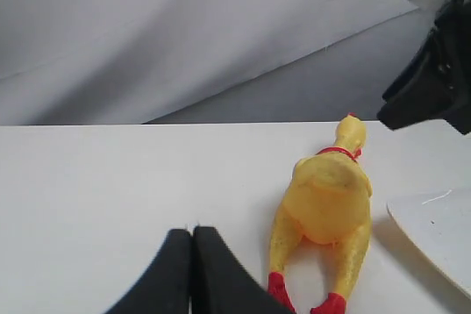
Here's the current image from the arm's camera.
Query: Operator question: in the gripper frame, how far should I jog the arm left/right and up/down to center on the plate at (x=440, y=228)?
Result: right: 24.9 centimetres, down: 14.3 centimetres
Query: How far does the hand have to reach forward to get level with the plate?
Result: 28.2 centimetres
